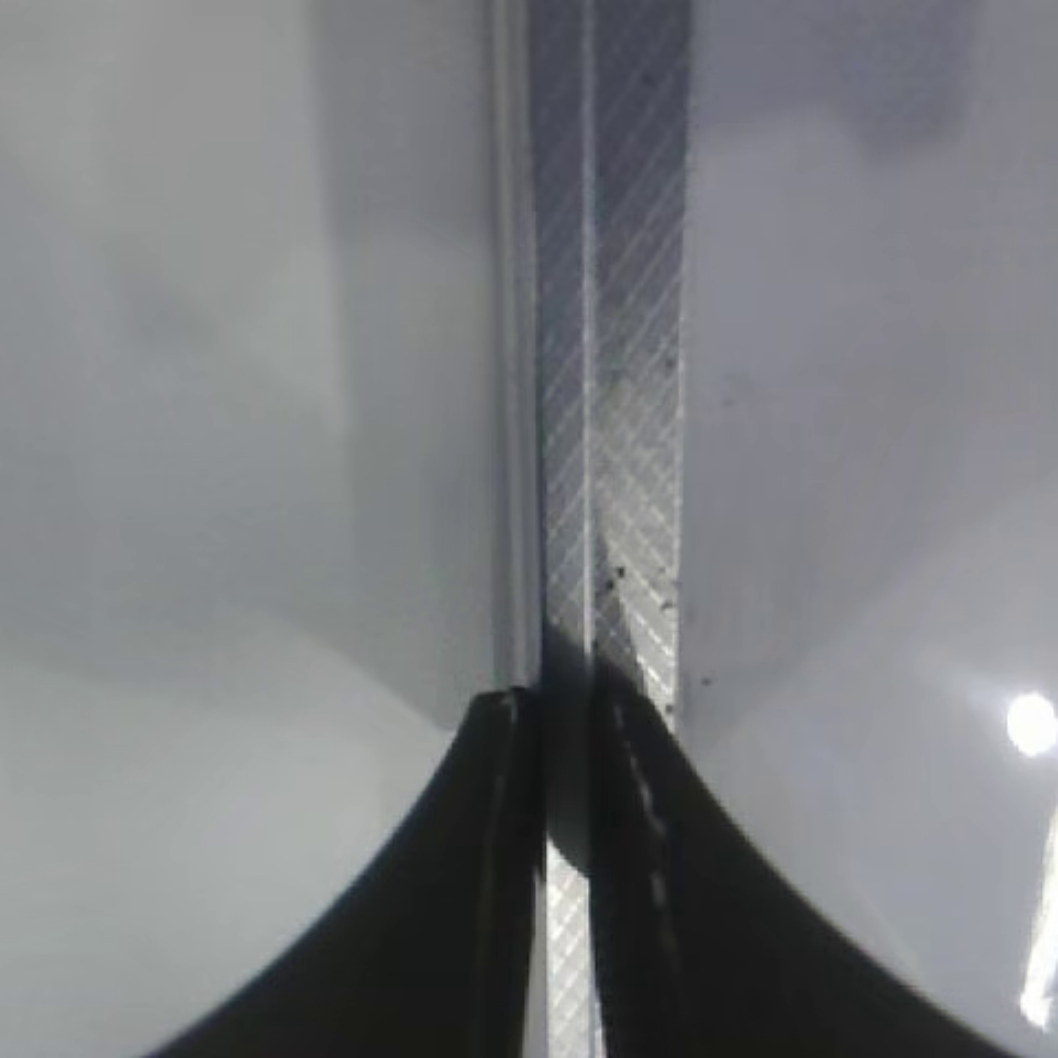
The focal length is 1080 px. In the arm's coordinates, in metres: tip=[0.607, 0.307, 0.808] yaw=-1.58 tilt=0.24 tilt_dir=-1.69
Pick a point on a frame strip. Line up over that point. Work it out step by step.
Frame strip: pixel (609, 441)
Where the gripper would land: (528, 691)
Offset right in the image ≈ 0.005 m
Offset up in the image ≈ 0.039 m
Image right, in the arm's axes = (cos(yaw), sin(yaw)) = (cos(-1.58), sin(-1.58)) = (-0.009, -1.000)
Image up, in the arm's axes = (-sin(yaw), cos(yaw)) = (1.000, -0.009)
Move = offset right · image right + offset up · image up = 0.005 · (-0.009, -1.000) + 0.039 · (1.000, -0.009) = (0.039, -0.005) m
Target = tip + move = (0.607, 0.307) + (0.039, -0.005) = (0.646, 0.302) m
Distance to move = √(0.039² + (-0.005)²) = 0.039 m
Lined up before moving (within 0.02 m)? 0.039 ≥ 0.02, so no
